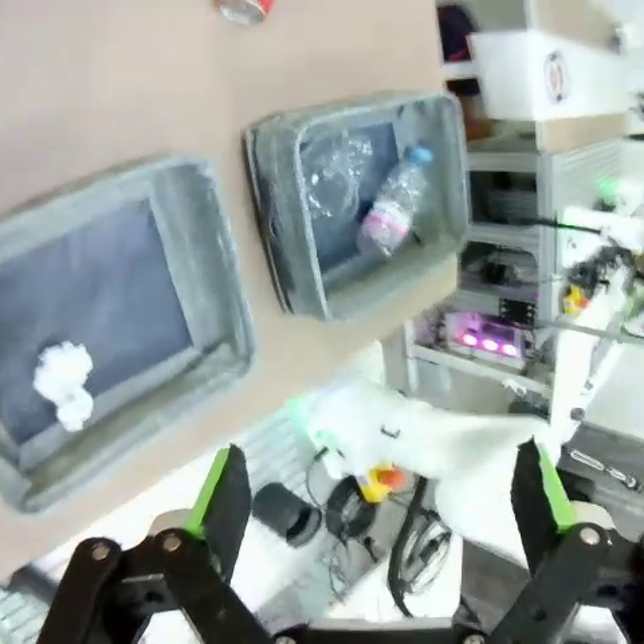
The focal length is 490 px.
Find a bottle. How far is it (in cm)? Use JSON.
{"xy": [385, 227], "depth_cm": 59.9}
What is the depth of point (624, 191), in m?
1.983
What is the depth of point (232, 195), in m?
0.482
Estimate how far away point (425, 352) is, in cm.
223.1
